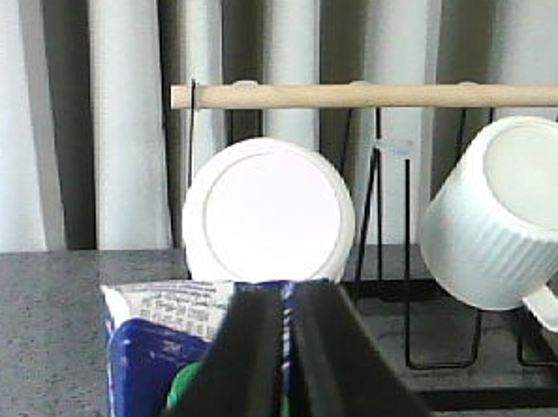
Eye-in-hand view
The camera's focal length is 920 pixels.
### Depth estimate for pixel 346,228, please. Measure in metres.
0.456

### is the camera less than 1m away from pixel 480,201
yes

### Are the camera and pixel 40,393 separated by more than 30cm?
yes

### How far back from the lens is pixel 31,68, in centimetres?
64.6

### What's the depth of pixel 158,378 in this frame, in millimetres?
242

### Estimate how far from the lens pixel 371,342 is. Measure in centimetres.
9.8

